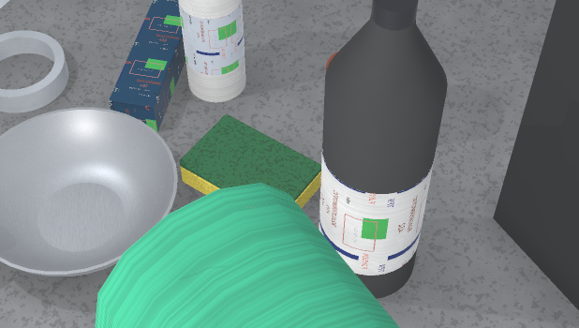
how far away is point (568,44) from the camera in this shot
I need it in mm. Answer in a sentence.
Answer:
I'd estimate 685 mm.
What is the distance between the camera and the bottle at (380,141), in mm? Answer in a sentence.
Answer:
It's roughly 666 mm from the lens.
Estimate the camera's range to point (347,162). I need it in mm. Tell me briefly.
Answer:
Roughly 699 mm.
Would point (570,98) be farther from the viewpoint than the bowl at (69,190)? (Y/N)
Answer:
N
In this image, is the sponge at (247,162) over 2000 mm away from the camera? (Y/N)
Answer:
N
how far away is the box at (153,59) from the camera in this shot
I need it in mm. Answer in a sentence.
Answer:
The box at (153,59) sits about 966 mm away.
